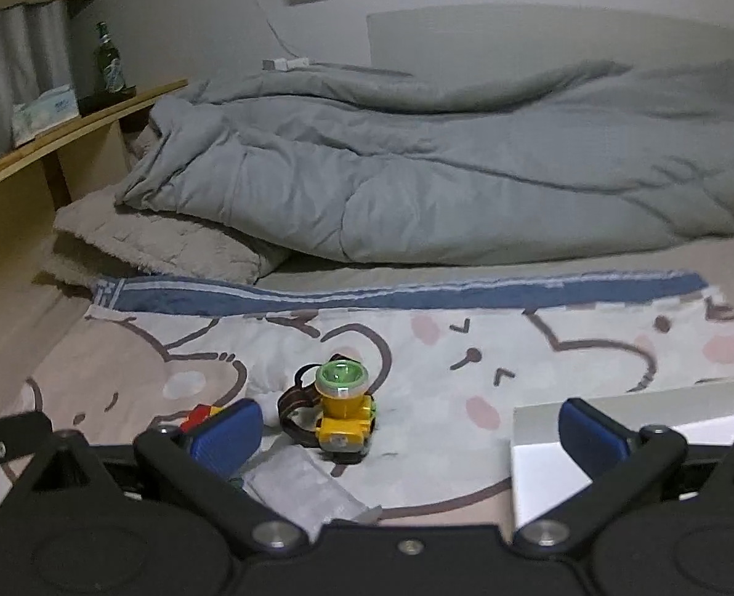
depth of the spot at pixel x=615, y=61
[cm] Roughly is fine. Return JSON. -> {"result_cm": 88}
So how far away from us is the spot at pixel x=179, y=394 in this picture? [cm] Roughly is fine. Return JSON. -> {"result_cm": 55}
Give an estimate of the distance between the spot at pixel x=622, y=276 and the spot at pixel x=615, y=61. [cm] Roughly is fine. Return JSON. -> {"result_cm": 65}
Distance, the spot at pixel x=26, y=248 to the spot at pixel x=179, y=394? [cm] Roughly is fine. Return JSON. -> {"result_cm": 77}
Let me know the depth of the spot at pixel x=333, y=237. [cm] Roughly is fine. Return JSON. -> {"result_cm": 74}
